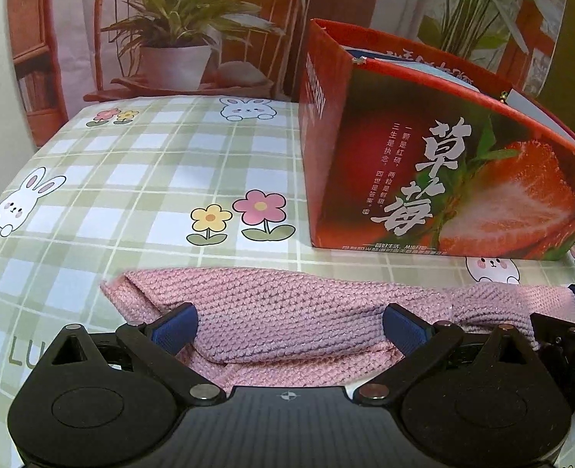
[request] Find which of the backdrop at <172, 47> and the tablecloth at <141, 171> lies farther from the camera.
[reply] The more distant is the backdrop.
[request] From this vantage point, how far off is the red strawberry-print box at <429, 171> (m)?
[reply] It's roughly 0.143 metres from the lens.
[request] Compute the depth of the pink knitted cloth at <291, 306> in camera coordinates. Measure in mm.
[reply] It's 134 millimetres away.
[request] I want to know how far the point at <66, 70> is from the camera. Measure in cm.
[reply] About 40.3 centimetres.
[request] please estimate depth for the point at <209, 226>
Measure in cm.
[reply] 19.4 centimetres from the camera.
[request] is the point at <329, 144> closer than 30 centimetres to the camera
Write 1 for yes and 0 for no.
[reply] 1
